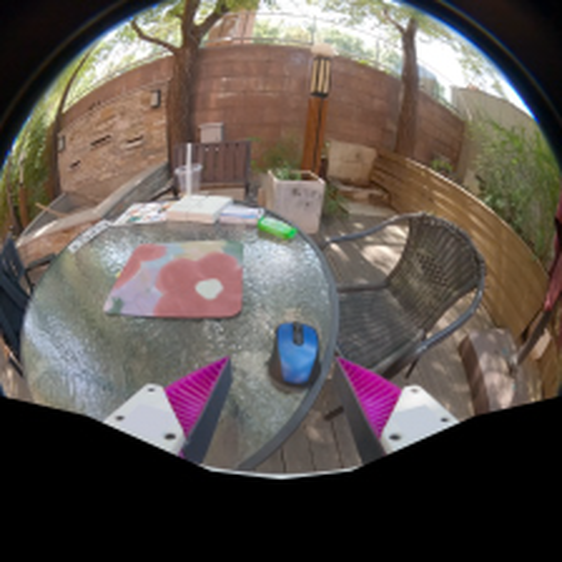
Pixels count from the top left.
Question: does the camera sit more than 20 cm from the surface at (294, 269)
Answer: Yes.

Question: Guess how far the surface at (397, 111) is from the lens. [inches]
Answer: Roughly 99.2 in.

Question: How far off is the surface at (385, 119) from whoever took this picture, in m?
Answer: Roughly 2.650 m.

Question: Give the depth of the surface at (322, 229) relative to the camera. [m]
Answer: Roughly 2.094 m.

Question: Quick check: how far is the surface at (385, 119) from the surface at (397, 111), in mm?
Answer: Roughly 362 mm.

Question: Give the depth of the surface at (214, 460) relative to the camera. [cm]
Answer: Roughly 16.1 cm.

